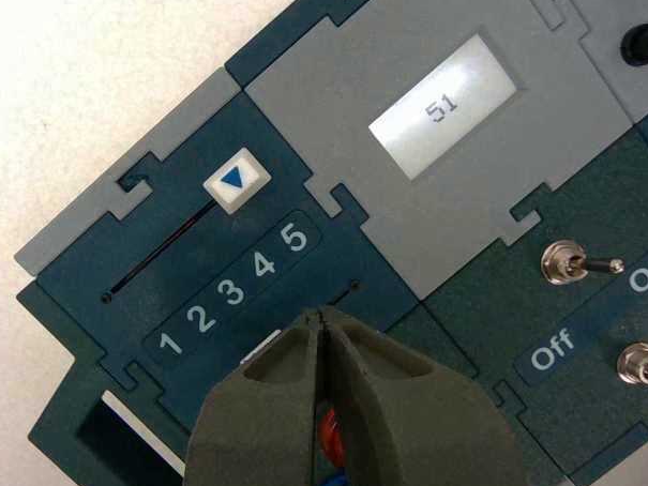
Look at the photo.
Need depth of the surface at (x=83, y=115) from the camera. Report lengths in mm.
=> Around 228 mm
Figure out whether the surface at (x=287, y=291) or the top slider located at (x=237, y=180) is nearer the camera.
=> The top slider located at (x=237, y=180)
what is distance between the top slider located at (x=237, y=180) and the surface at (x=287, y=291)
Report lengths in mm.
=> Around 46 mm
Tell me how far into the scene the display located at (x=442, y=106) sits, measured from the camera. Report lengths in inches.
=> Around 6.5 in
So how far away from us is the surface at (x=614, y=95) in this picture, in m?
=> Around 0.171 m
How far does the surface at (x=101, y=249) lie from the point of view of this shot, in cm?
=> Around 15.6 cm
